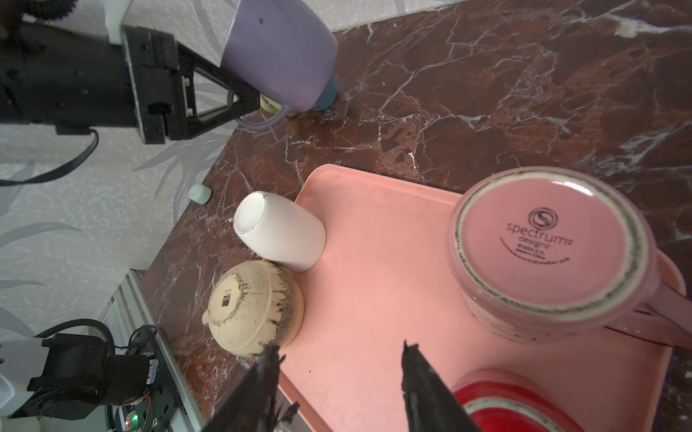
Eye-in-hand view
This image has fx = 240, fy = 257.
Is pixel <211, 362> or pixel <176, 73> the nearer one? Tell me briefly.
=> Pretty sure it's pixel <176, 73>.
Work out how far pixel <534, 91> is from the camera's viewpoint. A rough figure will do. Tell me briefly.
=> Depth: 28 cm.
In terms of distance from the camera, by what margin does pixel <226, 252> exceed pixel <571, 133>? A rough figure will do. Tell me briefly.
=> Roughly 21 cm.
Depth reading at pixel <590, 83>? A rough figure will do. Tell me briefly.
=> It's 25 cm away.
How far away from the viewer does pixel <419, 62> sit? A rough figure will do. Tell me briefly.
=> 39 cm or so.
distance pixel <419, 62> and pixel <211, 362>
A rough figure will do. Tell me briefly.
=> roughly 54 cm
